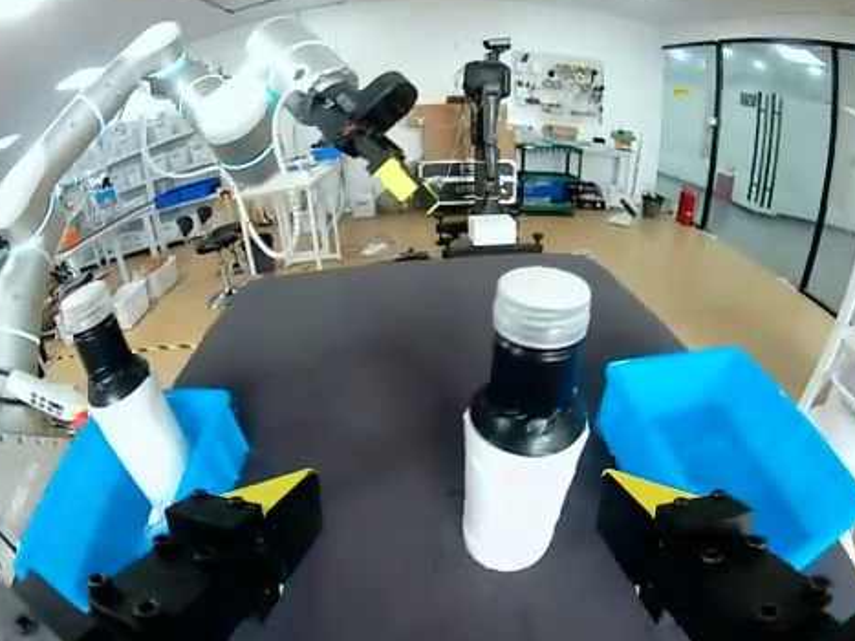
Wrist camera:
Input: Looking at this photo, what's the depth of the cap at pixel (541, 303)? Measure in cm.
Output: 14.7 cm
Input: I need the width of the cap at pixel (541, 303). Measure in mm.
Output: 38 mm
